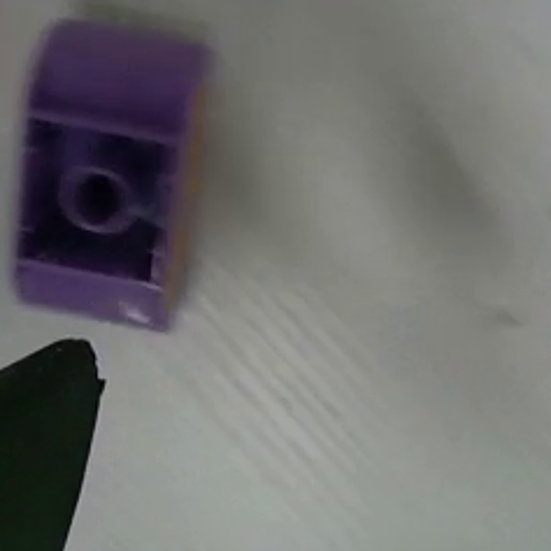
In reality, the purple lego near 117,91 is 3 cm wide.
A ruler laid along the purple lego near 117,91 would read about 6 cm.
